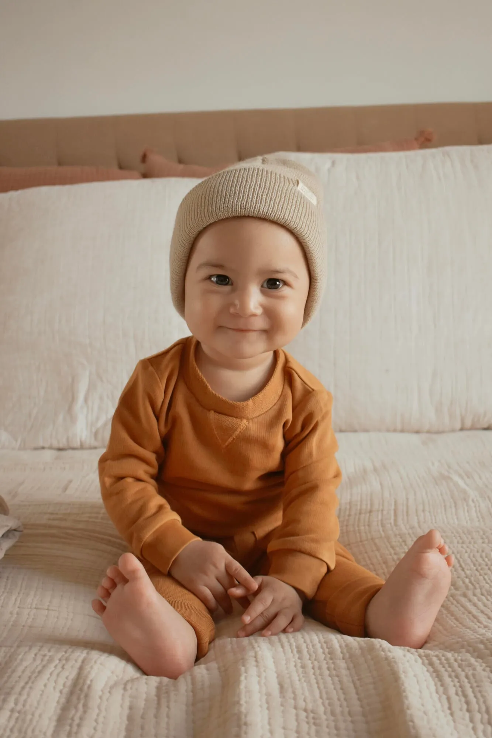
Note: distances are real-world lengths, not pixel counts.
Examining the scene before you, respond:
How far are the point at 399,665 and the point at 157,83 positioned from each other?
5.99ft

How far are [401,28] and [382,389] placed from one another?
49.2 inches

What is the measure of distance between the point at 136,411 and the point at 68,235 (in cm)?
61

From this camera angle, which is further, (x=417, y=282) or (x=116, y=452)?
(x=417, y=282)

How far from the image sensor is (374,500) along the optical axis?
1.09 m

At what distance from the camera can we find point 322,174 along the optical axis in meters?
1.47

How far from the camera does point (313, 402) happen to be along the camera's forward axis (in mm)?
937

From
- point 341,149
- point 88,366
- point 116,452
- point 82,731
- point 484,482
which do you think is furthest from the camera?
point 341,149

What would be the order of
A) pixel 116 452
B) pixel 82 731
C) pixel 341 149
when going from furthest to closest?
pixel 341 149, pixel 116 452, pixel 82 731

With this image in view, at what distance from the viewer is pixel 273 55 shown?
79.4 inches

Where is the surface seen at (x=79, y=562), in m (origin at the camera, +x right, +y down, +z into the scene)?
(-0.22, 0.26, 0.90)

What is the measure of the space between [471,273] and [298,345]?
15.5 inches

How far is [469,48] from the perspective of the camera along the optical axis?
203 cm

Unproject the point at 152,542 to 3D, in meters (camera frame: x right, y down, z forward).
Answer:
(-0.12, 0.21, 0.84)

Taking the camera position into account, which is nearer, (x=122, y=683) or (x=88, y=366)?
(x=122, y=683)

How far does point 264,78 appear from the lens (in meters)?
2.02

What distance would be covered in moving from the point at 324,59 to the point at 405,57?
25 centimetres

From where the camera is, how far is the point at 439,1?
6.61 ft

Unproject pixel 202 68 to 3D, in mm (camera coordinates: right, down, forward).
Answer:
(-130, -893, 2006)

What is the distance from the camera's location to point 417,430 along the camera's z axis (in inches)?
55.7

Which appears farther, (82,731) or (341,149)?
(341,149)

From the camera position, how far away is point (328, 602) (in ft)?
2.69

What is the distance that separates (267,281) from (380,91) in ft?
4.78
